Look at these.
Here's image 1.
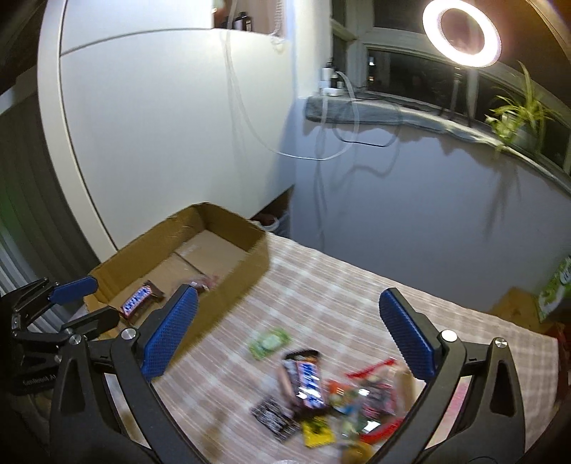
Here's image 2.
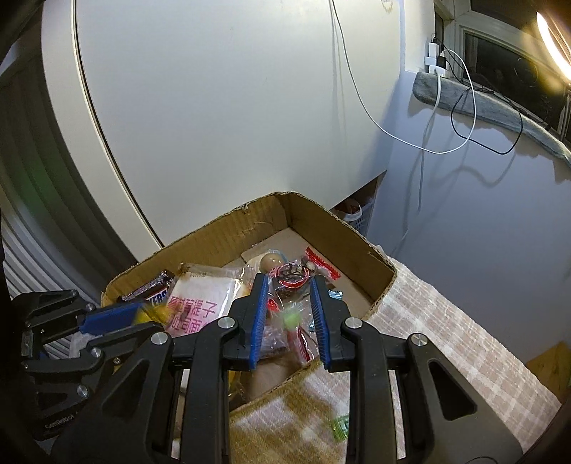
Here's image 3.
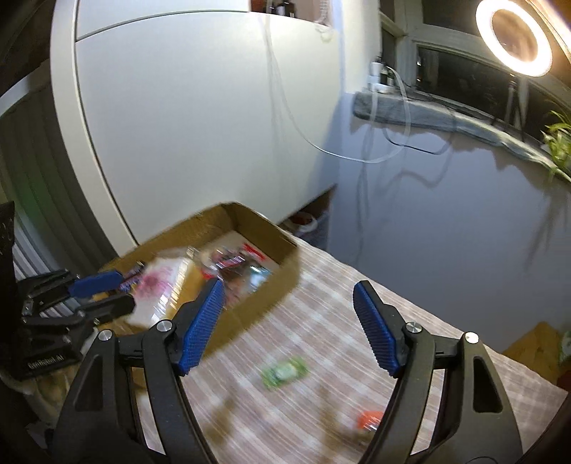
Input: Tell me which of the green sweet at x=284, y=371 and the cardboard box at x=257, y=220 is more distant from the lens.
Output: the cardboard box
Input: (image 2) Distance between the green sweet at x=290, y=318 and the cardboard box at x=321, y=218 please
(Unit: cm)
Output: 11.0cm
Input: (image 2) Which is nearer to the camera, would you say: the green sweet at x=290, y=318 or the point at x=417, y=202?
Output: the green sweet at x=290, y=318
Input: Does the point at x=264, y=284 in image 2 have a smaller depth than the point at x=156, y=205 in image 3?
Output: yes
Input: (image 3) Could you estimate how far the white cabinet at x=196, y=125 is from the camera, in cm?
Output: 32.0cm
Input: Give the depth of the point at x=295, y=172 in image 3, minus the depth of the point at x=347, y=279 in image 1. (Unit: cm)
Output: 26.2cm
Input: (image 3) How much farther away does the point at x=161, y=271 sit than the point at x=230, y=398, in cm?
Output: 5.4cm
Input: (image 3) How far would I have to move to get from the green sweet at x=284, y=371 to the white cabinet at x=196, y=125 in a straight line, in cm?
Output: 37.6cm
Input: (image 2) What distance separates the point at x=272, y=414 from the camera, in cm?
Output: 14.1cm
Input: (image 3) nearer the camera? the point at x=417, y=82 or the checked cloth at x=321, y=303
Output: the checked cloth at x=321, y=303
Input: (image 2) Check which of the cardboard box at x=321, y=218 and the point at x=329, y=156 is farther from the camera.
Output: the point at x=329, y=156
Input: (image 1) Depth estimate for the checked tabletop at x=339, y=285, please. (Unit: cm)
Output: 29.6cm
